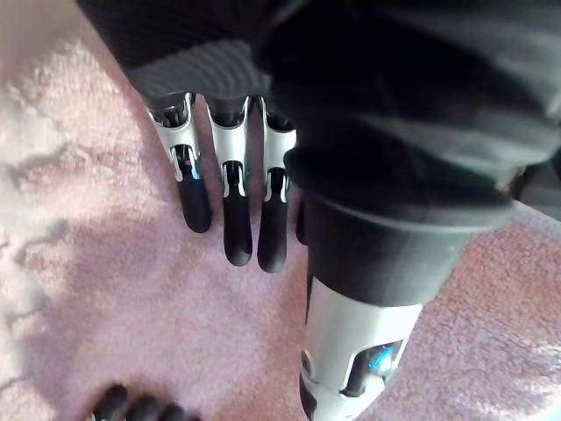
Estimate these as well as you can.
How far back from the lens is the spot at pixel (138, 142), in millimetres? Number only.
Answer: 144
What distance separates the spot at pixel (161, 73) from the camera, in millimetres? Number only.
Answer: 70
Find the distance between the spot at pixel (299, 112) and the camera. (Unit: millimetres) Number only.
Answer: 60
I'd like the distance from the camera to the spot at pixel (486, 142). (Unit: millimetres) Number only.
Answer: 48
